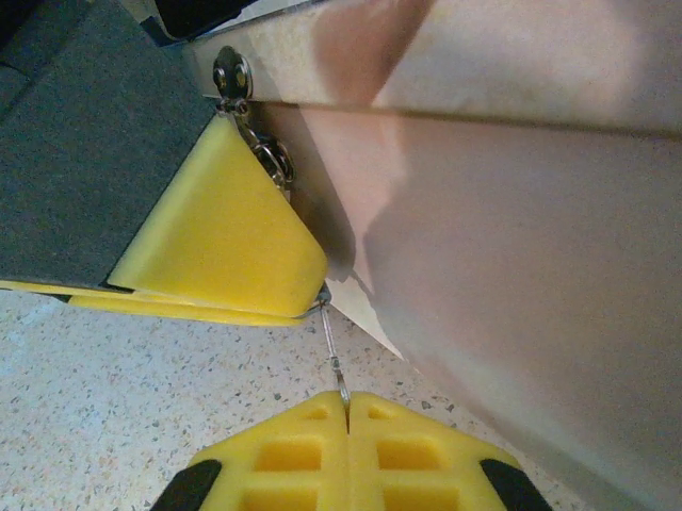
what is distance of pixel (640, 39) to the camera
Measure in cm. Number only.

3.3

For the log: distance between pixel (308, 295) and pixel (198, 130), in cm? Number only.

4.0

Not the pixel distance, the real one: how far is pixel (640, 39) from pixel (271, 67), in cm? Number only.

6.6

Pixel (104, 344) and pixel (271, 67): which one is nearer to the camera?

pixel (271, 67)

Give an estimate of the distance between pixel (307, 279) and pixel (104, 344). Measure in cm. Number only.

23.8

